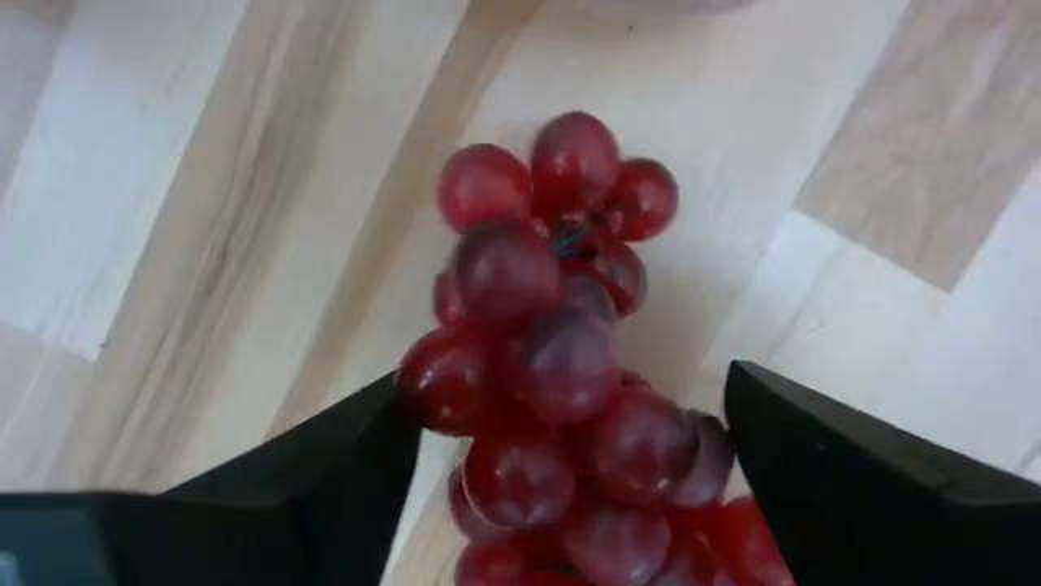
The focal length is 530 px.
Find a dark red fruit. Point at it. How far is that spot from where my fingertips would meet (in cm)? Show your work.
Where the fingertips would meet: pixel (570, 385), depth ~ 10.9 cm
Dark red fruit: pixel (576, 147), depth ~ 10.1 cm
Forward = object depth - fingertip depth = 10.1 - 10.9 = -0.8 cm
Right of the fingertips ~ 0.0 cm
Down from the fingertips ~ -4.7 cm
Total distance = sqrt(forward**2 + right**2 + down**2) = sqrt((-0.8)**2 + 0.0**2 + (-4.7)**2) = 4.8 cm
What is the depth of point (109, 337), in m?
0.136
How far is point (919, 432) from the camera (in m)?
0.137
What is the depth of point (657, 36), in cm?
12.5
